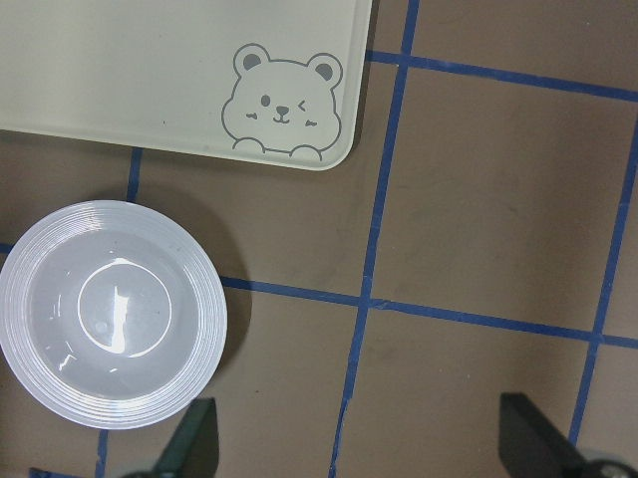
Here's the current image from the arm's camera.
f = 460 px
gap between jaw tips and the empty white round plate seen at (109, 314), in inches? 14.7
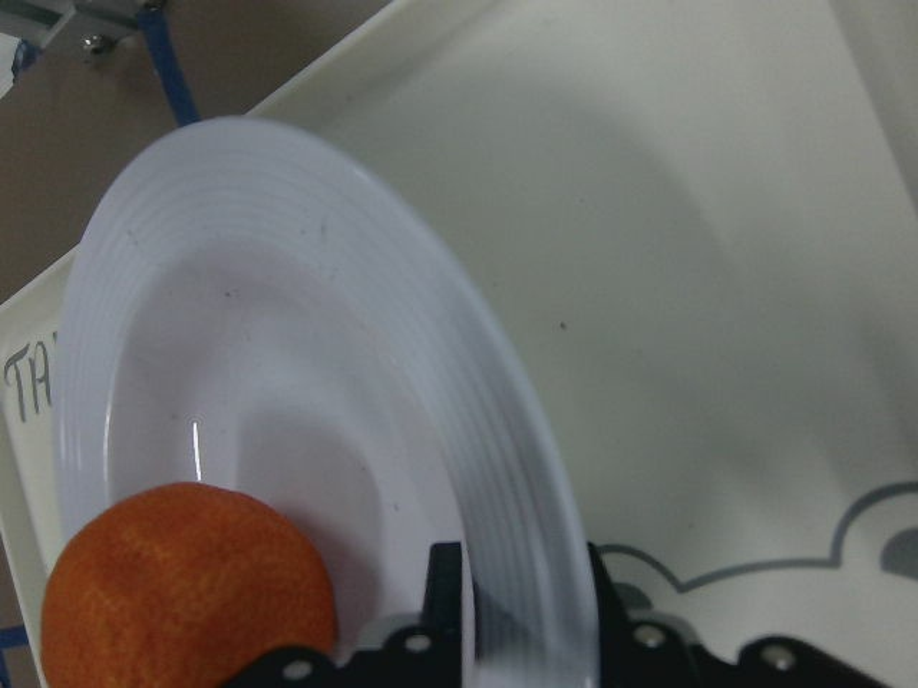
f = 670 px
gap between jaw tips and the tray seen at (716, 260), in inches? 3.6
